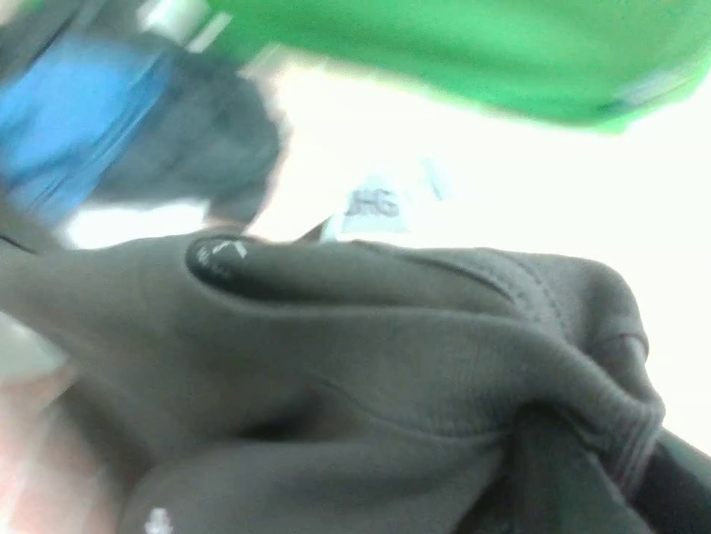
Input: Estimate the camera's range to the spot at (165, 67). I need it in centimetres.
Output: I'd say 61.7 cm.
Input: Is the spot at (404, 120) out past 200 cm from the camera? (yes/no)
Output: no
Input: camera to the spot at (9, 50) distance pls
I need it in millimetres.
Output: That's 609 mm.
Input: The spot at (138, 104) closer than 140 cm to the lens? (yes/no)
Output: yes
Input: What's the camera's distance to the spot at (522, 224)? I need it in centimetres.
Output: About 60.0 cm from the camera.
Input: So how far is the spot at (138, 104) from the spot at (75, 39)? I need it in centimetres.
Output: My estimate is 9.2 cm.
